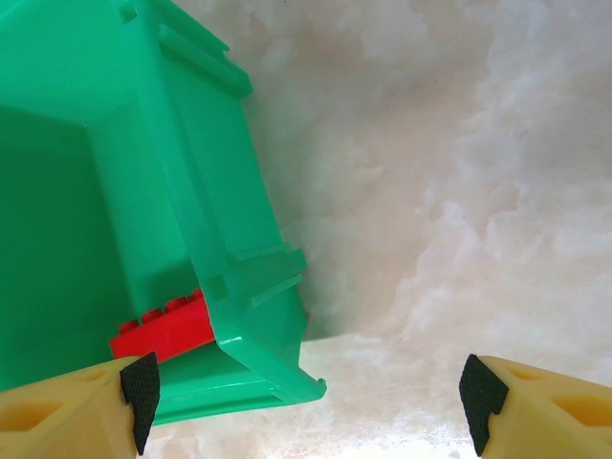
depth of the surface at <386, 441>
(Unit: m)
0.174 m.
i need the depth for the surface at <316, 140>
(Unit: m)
0.179 m.
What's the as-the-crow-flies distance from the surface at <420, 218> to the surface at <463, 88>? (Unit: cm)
5.7 cm.
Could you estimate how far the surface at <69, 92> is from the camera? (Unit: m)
0.184 m.
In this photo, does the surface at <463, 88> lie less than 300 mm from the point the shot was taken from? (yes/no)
Yes.
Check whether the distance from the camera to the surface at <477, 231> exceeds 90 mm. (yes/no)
Yes.
